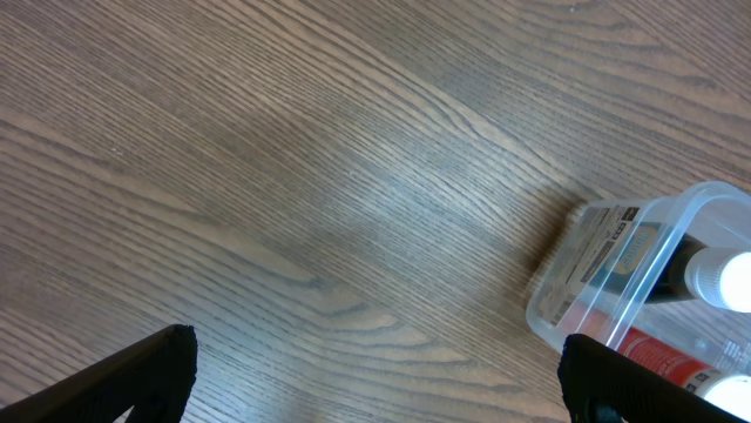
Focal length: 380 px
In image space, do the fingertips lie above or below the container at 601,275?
The fingertips appear below the container at 601,275 in the photo.
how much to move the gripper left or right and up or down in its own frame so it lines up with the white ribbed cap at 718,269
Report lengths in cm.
To line the gripper up with the white ribbed cap at 718,269 in its own frame, it should move 16.5 centimeters to the right and 3.2 centimeters down.
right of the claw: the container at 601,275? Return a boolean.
true
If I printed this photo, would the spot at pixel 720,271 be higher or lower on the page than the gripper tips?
In the photo, the spot at pixel 720,271 appears higher than the gripper tips.
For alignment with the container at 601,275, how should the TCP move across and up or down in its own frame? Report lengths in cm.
To line the gripper up with the container at 601,275 in its own frame, it should move 13.2 centimeters to the right and 5.8 centimeters down.
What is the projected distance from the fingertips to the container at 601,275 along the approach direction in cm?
The container at 601,275 is 11.2 centimeters ahead.
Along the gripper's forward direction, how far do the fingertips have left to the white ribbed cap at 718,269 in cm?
Looks like 8.0 centimeters.
